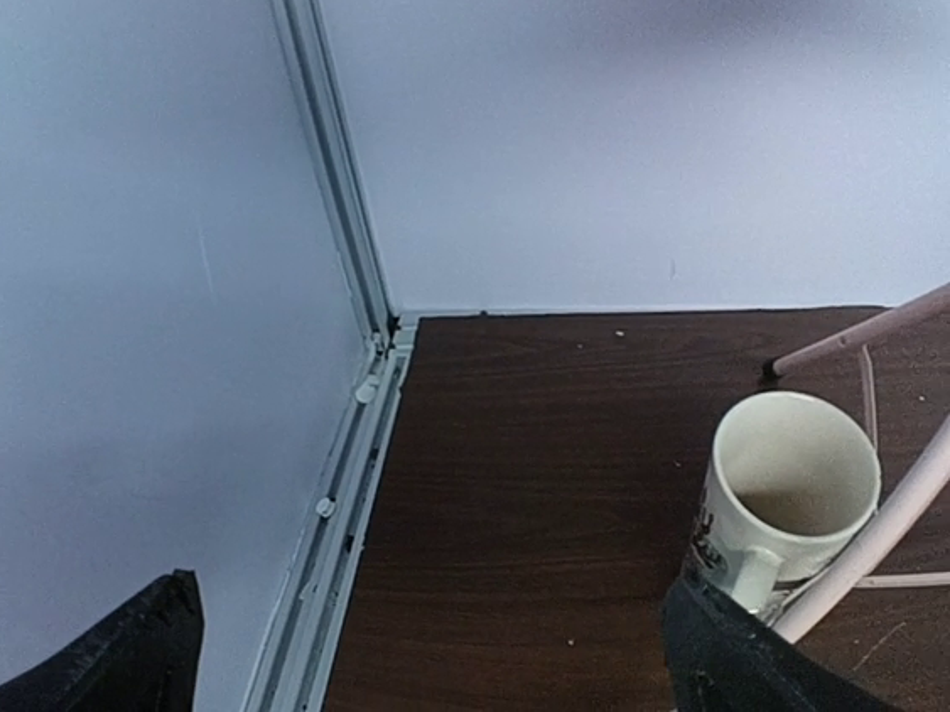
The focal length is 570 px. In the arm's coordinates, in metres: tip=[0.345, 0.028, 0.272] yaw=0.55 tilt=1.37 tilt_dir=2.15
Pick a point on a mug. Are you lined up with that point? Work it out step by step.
Mug: pixel (793, 480)
Where the gripper would land, going straight down: below the image
Offset right in the image ~ 0.186 m
Offset up in the image ~ 0.124 m
Image right, in the arm's axes = (cos(yaw), sin(yaw)) = (cos(0.55), sin(0.55)) = (0.853, 0.523)
Image up, in the arm's axes = (-sin(yaw), cos(yaw)) = (-0.523, 0.853)
Move = offset right * image right + offset up * image up = 0.186 * (0.853, 0.523) + 0.124 * (-0.523, 0.853) = (0.094, 0.203) m
Goal = tip + move = (0.345, 0.028) + (0.094, 0.203) = (0.439, 0.231) m
Length of the move = sqrt(0.094**2 + 0.203**2) = 0.224 m
Lined up (within 0.02 m)? 0.224 >= 0.02, so no
